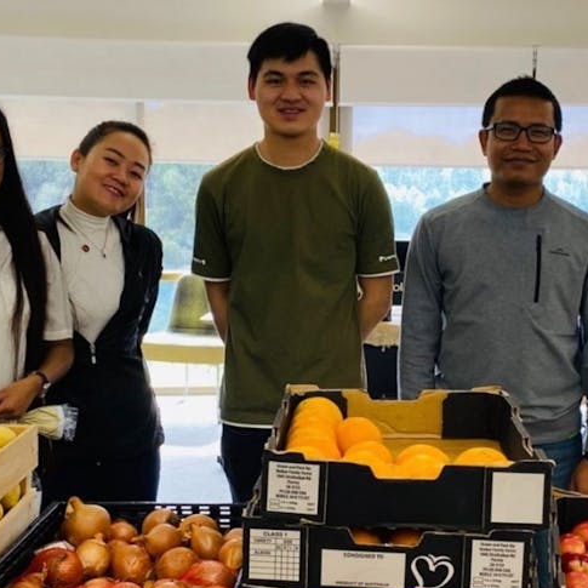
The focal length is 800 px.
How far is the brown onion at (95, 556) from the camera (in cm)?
129.0
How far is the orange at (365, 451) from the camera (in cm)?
111.6
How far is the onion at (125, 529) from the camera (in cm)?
139.6
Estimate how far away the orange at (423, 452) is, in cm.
110.9
